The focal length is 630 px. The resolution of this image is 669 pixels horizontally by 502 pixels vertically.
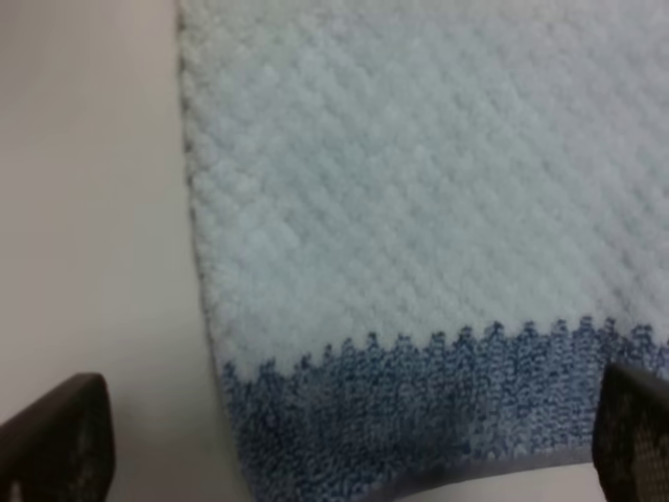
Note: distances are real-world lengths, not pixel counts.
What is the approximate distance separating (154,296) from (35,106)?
0.057m

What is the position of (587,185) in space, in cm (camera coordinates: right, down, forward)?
(6.7, -1.8, 17.2)

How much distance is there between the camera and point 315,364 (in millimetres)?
173

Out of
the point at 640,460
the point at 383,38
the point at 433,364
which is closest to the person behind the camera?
the point at 640,460

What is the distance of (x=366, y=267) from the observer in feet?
0.560

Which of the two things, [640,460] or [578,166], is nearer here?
[640,460]

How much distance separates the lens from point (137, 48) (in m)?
0.157

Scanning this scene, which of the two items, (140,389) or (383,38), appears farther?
(140,389)

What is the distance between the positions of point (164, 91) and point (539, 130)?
9.6cm

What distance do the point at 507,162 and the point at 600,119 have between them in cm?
2.6

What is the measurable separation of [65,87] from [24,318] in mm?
63

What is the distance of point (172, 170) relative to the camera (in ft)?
0.550

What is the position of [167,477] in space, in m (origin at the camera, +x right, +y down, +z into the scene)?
(-0.051, 0.068, 0.195)

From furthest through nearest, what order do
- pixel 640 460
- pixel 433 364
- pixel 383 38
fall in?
pixel 433 364 → pixel 383 38 → pixel 640 460

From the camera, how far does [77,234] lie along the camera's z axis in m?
0.169

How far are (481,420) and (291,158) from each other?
0.095m

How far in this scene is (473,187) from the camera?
0.168m

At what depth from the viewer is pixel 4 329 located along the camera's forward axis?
0.572ft

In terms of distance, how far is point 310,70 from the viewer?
0.156m

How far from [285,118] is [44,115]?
0.060 metres

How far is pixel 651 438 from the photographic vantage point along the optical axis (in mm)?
96

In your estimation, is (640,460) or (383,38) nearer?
(640,460)

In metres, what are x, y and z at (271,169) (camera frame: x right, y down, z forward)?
(-0.017, -0.021, 0.161)
